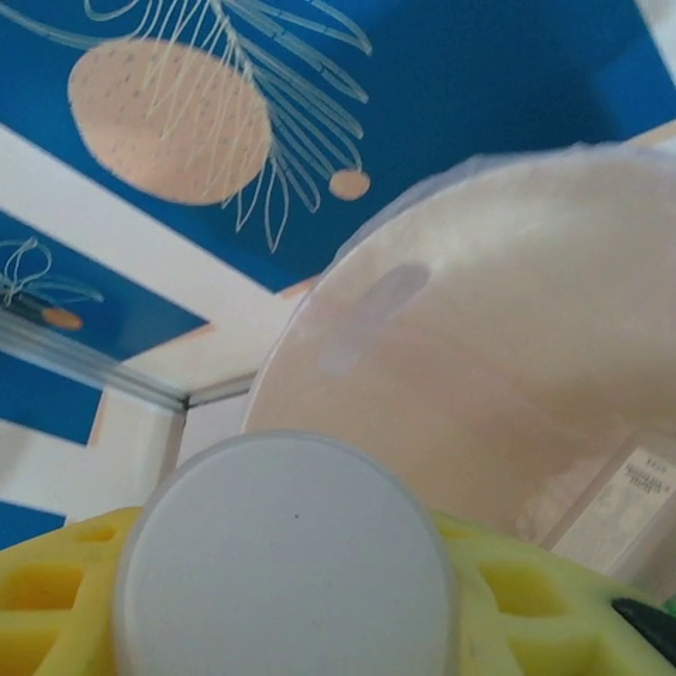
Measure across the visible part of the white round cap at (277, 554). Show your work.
True size ≈ 3.7 cm
Edge pixels: (124, 554), (445, 554)
Size in pixels = 445 - 124 = 321 px
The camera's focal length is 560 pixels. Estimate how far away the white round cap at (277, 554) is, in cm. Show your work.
Distance from the camera = focal length · true size / size in pixels = 560 · 3.7 / 321 = 6.5 cm
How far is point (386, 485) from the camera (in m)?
0.07
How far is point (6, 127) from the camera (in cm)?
47.8
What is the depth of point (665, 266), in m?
0.25
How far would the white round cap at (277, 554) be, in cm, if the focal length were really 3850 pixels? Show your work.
Distance from the camera = focal length · true size / size in pixels = 3850 · 3.7 / 321 = 44.4 cm
